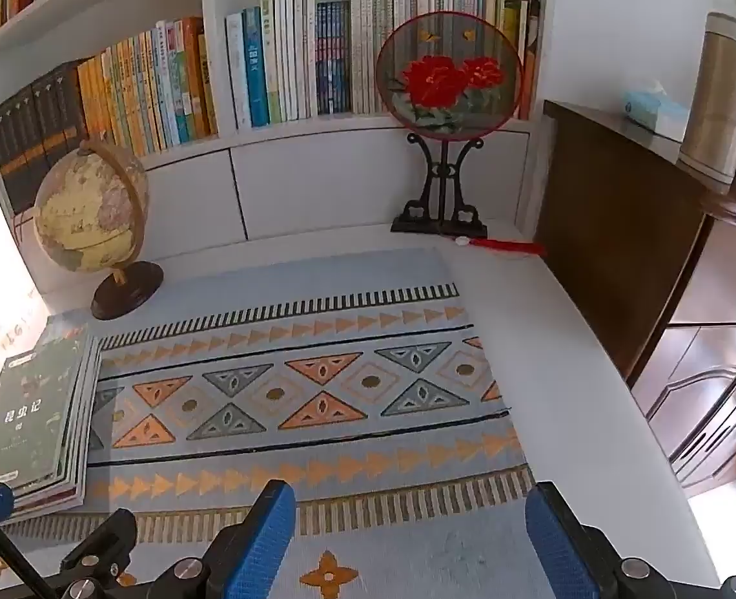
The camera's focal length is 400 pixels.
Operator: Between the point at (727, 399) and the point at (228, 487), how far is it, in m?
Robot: 0.796m
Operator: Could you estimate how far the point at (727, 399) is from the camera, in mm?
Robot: 485mm
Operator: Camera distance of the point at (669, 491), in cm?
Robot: 26.3cm
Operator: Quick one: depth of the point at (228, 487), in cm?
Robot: 31.0cm
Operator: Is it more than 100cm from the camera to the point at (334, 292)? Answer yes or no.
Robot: No
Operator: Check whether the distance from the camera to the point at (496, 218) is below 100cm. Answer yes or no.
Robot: Yes
